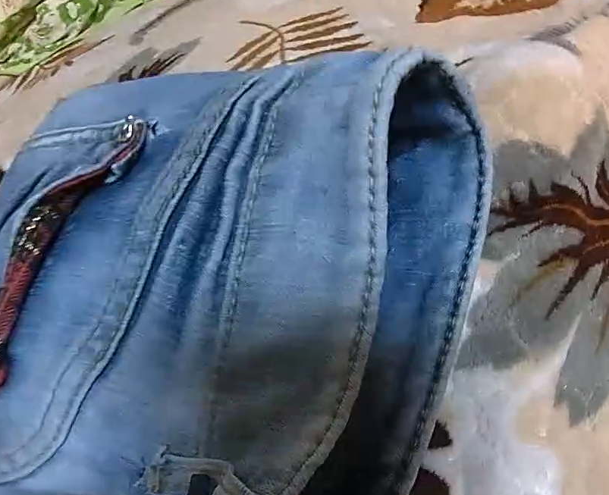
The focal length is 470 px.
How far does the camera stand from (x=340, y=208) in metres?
0.113

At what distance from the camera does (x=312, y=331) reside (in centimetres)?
10.8

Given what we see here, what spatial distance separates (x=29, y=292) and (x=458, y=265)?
13.7 centimetres

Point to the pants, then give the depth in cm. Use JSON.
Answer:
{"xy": [212, 304], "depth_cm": 11.9}

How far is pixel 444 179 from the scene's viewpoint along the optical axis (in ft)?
0.428

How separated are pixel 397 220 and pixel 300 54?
0.208 m

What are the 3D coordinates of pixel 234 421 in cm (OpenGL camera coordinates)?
(-1.7, -4.2, -10.7)

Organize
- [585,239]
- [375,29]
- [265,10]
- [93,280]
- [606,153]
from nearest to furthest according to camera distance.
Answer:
[93,280]
[585,239]
[606,153]
[375,29]
[265,10]

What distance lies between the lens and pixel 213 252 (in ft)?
0.407

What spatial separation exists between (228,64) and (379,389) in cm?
27.2

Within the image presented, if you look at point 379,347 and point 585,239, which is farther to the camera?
point 585,239

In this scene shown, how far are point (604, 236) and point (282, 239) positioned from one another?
0.132 meters

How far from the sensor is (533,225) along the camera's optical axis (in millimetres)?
161

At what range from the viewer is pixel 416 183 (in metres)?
0.134

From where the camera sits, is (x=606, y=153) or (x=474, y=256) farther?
(x=606, y=153)

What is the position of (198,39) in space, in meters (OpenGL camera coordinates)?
(-0.080, 0.180, -0.361)

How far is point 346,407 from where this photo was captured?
10.2 centimetres

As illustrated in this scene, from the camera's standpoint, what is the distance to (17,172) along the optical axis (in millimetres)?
174
